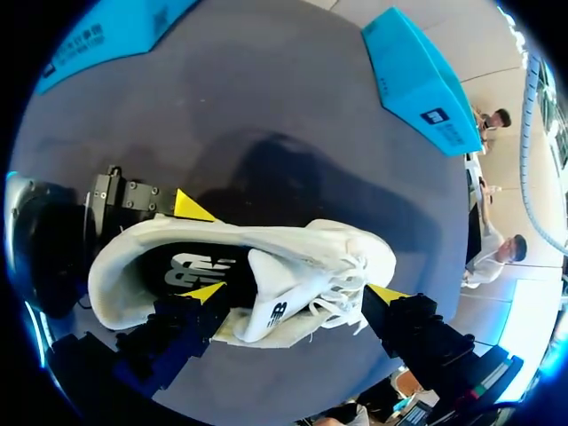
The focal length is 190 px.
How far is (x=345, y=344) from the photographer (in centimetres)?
24.8

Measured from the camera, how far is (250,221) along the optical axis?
0.621 ft

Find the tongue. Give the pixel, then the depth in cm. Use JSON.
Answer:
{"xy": [267, 302], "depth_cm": 7.9}

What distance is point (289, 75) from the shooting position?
206mm

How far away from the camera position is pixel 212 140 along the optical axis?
17.0 cm

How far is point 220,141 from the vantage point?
0.173 m

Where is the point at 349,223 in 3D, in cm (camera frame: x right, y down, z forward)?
(7.0, 0.6, 24.3)

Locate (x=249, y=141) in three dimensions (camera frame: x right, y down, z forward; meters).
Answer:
(-0.051, -0.084, 0.187)

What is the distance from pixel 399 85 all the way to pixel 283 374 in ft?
1.690

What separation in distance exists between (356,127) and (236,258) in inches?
9.75

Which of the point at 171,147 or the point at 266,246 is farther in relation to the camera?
the point at 171,147

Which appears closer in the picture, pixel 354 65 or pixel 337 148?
pixel 337 148

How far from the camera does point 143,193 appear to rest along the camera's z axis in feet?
0.340

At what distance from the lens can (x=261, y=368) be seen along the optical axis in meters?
0.189

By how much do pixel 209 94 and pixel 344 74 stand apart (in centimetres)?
23.2

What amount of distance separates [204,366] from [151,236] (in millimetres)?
194

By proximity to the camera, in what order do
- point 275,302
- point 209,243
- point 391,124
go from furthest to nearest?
point 391,124, point 209,243, point 275,302

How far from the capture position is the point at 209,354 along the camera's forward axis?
16.2 centimetres
